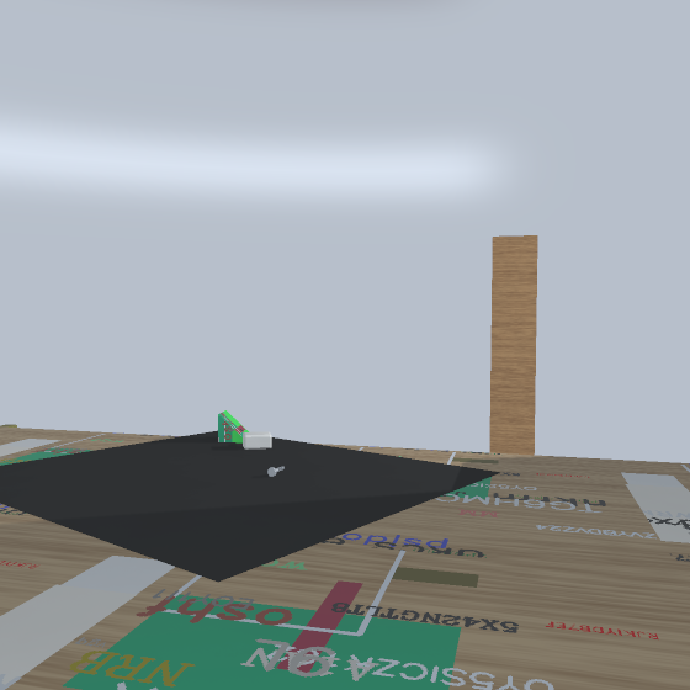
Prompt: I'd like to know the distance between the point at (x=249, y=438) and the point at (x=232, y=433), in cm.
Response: 5.9

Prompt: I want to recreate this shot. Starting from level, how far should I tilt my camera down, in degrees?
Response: 2

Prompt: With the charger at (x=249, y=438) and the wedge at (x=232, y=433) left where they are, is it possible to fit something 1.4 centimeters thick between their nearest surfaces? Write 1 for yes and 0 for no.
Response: 0

